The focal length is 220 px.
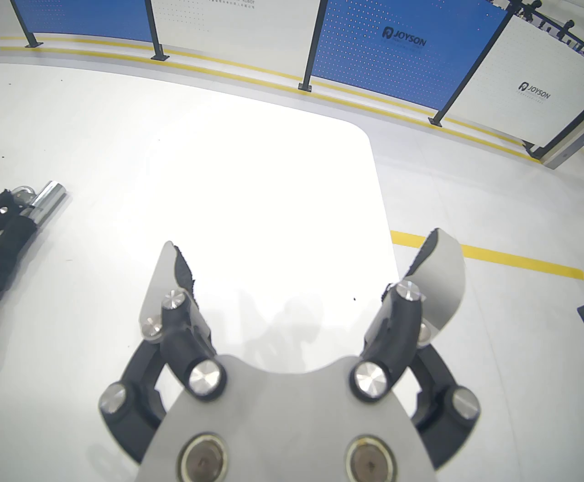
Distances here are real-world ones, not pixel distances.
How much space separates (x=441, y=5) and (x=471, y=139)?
127.6cm

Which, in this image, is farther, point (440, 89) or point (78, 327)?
point (440, 89)

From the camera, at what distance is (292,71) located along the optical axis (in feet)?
7.016

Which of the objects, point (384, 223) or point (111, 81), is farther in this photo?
point (111, 81)

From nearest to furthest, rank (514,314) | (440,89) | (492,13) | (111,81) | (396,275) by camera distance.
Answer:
1. (396,275)
2. (111,81)
3. (514,314)
4. (492,13)
5. (440,89)

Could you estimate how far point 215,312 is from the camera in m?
0.198

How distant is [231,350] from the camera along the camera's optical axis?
18.4cm

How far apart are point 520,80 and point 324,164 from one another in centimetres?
287.7

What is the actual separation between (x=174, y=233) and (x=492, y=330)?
4.901 feet

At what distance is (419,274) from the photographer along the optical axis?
0.089m

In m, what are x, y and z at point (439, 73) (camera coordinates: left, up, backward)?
(-1.412, 1.515, -1.967)

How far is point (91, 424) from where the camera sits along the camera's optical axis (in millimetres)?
139

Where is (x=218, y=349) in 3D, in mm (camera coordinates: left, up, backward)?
(62, -99, -183)

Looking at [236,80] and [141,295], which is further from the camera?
[236,80]

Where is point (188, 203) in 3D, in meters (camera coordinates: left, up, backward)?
(0.122, 0.034, -0.256)

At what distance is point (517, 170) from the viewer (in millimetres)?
2049

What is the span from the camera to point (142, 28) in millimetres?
1848

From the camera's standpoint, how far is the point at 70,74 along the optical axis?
1.169ft

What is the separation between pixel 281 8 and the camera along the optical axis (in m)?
1.744

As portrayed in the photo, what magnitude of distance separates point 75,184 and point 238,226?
20.1cm

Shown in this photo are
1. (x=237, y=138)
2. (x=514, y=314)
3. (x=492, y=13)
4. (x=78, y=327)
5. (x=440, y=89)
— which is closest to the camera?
(x=78, y=327)

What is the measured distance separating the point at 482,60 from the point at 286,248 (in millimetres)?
2798

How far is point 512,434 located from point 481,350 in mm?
349
